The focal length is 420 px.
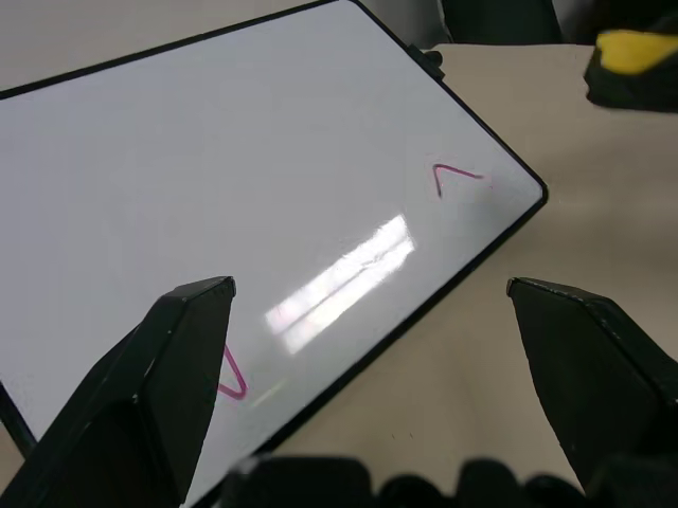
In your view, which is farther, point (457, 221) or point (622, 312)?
point (457, 221)

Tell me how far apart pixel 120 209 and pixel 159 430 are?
0.15m

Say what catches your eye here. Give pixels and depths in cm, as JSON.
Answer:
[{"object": "eraser", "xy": [635, 51], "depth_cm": 17.3}]

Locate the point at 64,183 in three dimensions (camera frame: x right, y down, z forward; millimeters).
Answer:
(-120, -32, 183)

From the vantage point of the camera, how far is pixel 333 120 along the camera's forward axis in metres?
0.24

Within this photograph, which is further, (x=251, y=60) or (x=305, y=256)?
(x=251, y=60)

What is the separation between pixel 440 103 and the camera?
0.894 ft

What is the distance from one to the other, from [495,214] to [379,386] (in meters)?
0.12

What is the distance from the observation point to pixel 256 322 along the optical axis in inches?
7.06

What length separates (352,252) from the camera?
207mm

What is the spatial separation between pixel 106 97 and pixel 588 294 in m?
0.23

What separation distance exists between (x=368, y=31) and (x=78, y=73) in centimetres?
18.4

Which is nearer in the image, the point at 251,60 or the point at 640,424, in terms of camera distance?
the point at 640,424

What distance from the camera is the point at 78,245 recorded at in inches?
6.81

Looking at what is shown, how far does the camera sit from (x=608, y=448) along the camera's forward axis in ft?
0.22

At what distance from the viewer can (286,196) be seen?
0.21 metres

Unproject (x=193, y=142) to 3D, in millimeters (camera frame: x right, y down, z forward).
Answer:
(-72, -58, 210)

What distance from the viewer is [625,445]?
0.06 m
